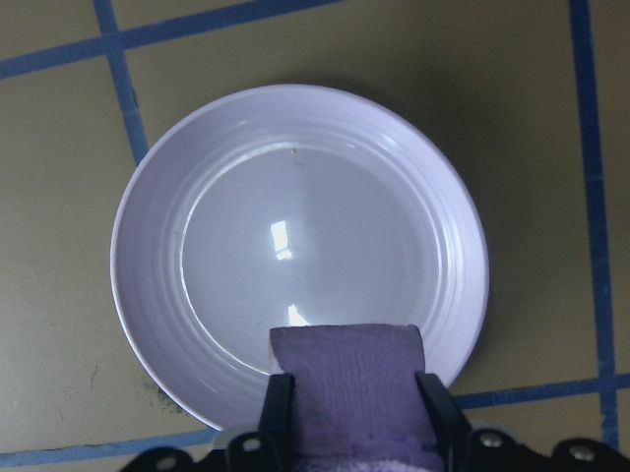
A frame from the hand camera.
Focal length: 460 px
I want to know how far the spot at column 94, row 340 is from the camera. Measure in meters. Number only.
0.283

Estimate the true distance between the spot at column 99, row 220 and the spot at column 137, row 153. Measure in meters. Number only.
0.047

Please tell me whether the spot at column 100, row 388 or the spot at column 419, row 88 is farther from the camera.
spot at column 100, row 388

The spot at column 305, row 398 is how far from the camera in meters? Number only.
0.141

